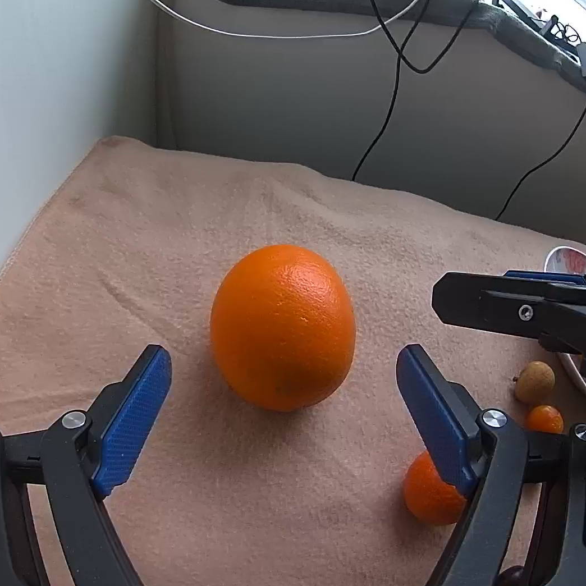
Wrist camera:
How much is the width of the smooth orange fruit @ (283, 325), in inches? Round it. 2 inches
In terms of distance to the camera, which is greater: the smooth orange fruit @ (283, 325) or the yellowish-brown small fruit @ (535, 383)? the yellowish-brown small fruit
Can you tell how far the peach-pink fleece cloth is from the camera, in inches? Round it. 5 inches
